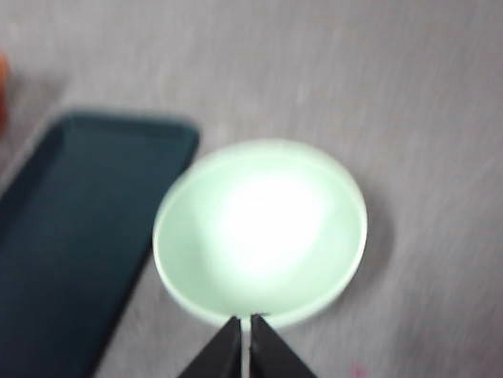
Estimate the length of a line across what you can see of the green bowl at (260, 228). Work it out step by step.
True size: about 13.4 cm
Opposite edges: (154, 234), (365, 234)
Apparent size = 365 - 154 = 211 px
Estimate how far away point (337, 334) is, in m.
0.282
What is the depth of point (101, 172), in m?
0.390
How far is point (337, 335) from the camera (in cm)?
28.2
